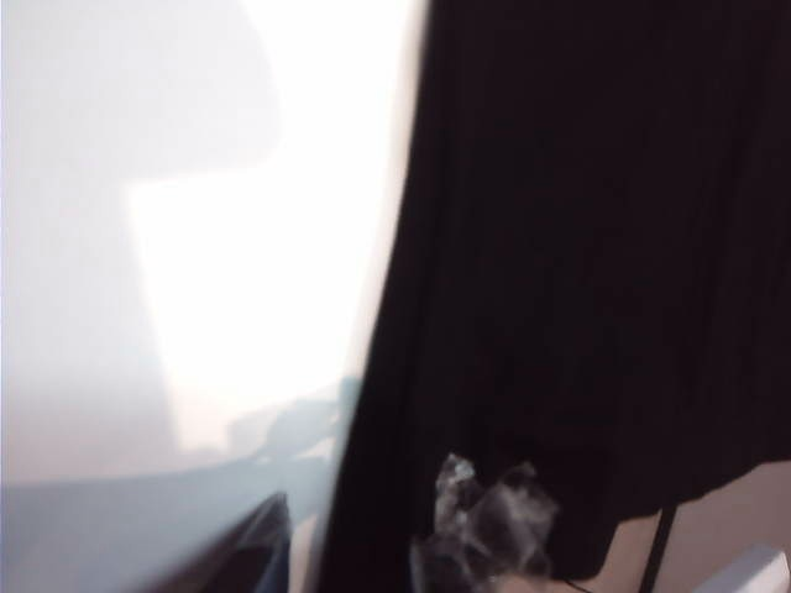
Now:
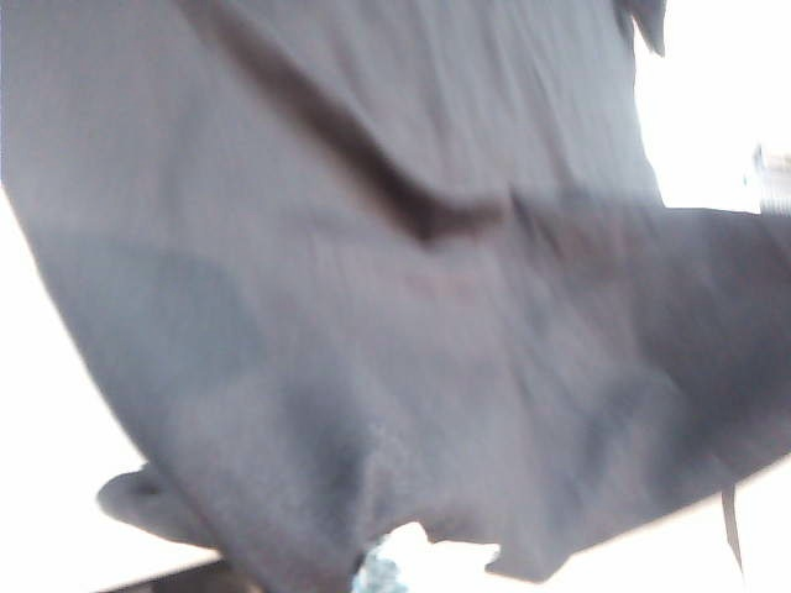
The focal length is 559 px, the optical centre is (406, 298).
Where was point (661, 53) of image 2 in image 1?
out of view
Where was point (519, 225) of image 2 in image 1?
out of view
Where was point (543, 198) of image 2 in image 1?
out of view
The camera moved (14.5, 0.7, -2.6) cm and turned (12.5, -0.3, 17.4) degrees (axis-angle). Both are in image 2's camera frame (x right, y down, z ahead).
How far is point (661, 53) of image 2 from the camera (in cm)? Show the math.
In image 1: out of view, so can't triangulate
Estimated depth ~ 49.8 cm
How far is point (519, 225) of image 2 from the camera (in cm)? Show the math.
In image 1: out of view, so can't triangulate
Estimated depth ~ 33.2 cm
